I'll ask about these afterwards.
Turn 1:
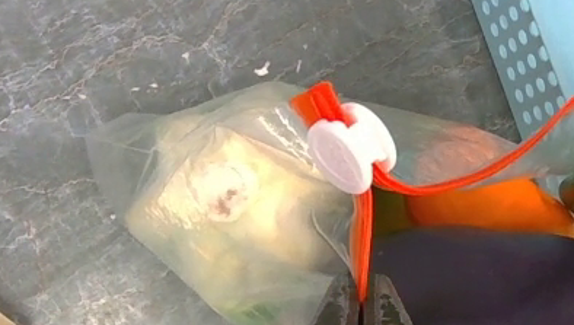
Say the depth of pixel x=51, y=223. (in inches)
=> 15
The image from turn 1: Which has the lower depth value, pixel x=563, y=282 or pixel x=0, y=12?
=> pixel x=563, y=282
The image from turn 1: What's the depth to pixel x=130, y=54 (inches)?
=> 15
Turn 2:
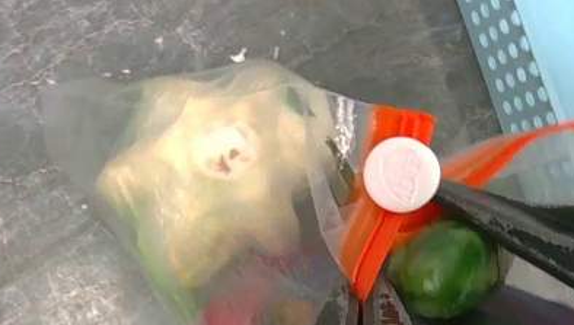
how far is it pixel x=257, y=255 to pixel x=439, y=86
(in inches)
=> 10
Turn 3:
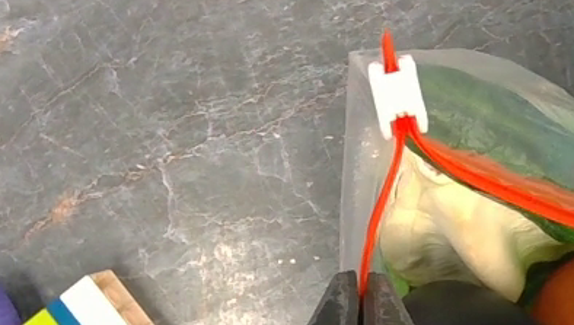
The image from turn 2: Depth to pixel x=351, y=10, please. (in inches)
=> 16
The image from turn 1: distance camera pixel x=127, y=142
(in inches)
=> 15
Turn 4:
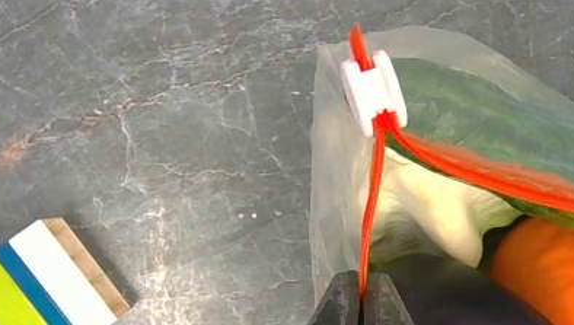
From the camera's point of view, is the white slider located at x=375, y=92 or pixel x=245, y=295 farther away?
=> pixel x=245, y=295
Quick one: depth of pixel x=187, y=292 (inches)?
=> 14
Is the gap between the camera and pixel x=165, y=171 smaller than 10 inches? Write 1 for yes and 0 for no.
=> 0
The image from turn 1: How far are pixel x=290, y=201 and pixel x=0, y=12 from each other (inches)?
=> 11
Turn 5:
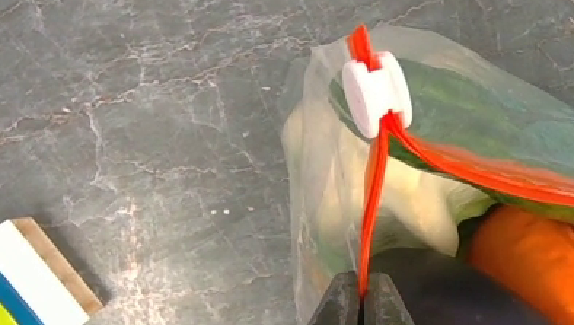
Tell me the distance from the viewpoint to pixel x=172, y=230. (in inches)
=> 14
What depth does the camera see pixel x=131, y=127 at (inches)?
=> 14
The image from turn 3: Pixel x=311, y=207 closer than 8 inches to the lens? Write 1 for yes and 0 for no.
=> 0
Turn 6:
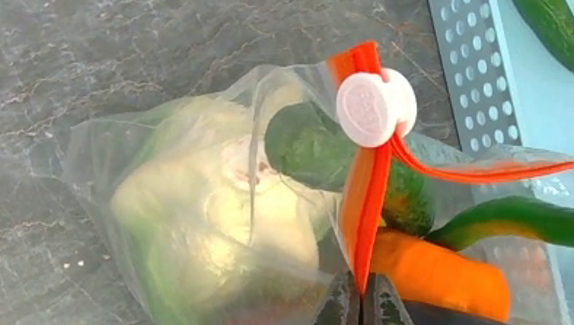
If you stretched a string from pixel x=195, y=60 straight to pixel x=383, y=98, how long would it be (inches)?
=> 11
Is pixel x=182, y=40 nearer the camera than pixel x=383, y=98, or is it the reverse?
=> pixel x=383, y=98
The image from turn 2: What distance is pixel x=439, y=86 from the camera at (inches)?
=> 16
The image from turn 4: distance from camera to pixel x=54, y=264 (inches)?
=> 13
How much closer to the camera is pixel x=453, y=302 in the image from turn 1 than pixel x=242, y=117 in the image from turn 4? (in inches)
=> 7
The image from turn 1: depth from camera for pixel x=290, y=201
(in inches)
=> 8
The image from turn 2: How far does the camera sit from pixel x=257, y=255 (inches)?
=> 8
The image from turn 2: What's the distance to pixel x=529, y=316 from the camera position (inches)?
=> 6
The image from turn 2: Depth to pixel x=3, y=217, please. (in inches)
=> 14
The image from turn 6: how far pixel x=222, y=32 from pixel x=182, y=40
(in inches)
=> 1
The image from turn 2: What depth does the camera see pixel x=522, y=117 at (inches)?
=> 15
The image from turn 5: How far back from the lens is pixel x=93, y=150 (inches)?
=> 14
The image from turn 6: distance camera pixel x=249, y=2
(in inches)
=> 16
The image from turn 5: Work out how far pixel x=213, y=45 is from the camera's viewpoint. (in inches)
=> 14
